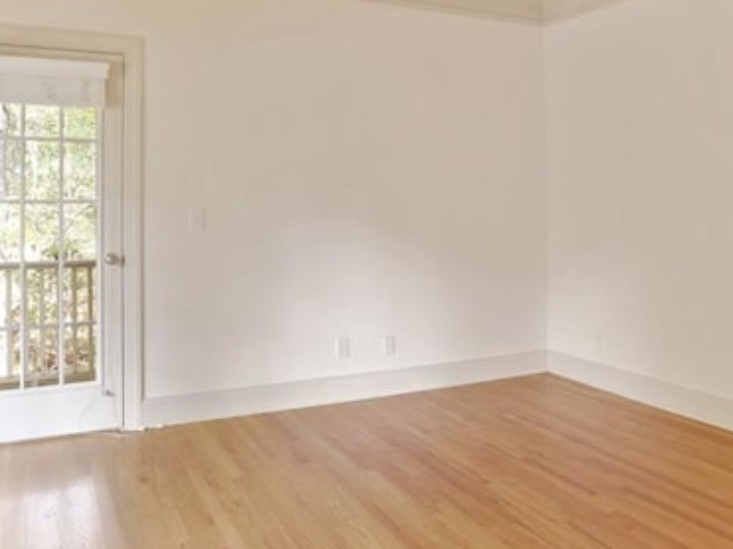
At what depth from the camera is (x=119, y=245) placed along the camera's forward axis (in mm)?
3696

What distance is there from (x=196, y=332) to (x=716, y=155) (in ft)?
10.6

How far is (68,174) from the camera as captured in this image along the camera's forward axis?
11.7 feet

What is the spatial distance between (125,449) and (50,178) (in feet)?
5.02

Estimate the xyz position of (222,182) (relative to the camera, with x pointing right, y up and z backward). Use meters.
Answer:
(-0.88, 0.56, -3.93)

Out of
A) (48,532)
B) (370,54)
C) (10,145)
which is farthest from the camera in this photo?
(370,54)

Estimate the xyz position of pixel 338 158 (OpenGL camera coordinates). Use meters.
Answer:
(-0.19, 0.77, -4.28)

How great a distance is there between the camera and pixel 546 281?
520cm

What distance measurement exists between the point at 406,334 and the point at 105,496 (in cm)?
228

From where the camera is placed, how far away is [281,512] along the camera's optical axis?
2867 millimetres

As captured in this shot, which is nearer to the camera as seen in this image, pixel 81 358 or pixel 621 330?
pixel 81 358

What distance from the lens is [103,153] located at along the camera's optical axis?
3.62 meters

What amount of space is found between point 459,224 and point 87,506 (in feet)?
9.88

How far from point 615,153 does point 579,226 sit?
60cm

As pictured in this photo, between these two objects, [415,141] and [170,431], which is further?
[415,141]

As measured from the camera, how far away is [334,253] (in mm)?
4327

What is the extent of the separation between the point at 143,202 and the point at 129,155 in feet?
0.93

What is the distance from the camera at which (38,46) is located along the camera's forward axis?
3.40 metres

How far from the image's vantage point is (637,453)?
3.60 m

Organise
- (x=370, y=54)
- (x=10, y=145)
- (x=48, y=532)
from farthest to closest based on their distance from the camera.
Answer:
(x=370, y=54)
(x=10, y=145)
(x=48, y=532)

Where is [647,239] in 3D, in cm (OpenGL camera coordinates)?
(182, 24, -439)

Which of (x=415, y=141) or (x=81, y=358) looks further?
(x=415, y=141)

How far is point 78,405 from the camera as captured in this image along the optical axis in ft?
12.1
